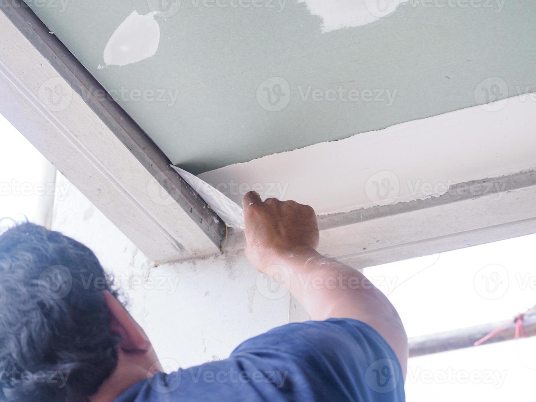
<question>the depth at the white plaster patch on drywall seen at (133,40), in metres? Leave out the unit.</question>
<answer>2.13</answer>
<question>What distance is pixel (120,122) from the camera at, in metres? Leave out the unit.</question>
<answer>2.31</answer>
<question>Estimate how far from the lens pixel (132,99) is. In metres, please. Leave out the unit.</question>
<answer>2.29</answer>
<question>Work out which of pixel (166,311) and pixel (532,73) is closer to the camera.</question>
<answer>pixel (532,73)</answer>
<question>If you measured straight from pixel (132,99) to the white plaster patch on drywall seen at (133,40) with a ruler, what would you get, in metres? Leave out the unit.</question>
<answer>0.21</answer>
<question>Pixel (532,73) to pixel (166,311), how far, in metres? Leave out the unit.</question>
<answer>1.34</answer>
